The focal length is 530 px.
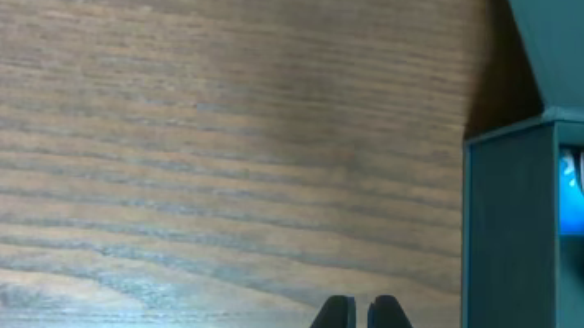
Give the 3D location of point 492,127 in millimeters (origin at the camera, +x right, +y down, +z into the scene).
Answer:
(111, -20, 283)

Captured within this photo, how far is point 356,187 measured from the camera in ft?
0.896

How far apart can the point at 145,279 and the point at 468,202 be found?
165 mm

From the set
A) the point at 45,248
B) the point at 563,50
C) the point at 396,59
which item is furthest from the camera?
the point at 396,59

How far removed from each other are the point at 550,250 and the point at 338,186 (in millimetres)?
108

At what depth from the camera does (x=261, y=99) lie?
272mm

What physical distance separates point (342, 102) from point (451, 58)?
6.8 cm

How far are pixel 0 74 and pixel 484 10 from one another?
0.248 meters

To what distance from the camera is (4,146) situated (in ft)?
0.849

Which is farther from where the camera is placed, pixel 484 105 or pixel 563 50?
pixel 484 105

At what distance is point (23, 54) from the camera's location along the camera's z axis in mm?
262

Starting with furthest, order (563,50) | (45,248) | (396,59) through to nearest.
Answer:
(396,59), (45,248), (563,50)

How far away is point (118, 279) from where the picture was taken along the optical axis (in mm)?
259

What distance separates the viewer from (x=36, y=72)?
26.2 centimetres

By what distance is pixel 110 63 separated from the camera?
26.6 centimetres

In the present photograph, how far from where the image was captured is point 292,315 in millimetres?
266

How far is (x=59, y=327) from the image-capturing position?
256 millimetres

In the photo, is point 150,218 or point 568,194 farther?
point 150,218

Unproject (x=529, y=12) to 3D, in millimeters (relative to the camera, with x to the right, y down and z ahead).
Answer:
(110, -70, 232)

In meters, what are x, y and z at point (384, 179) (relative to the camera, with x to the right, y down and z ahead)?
(0.049, 0.008, 0.275)

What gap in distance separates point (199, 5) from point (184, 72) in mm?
36

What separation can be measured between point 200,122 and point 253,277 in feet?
0.262
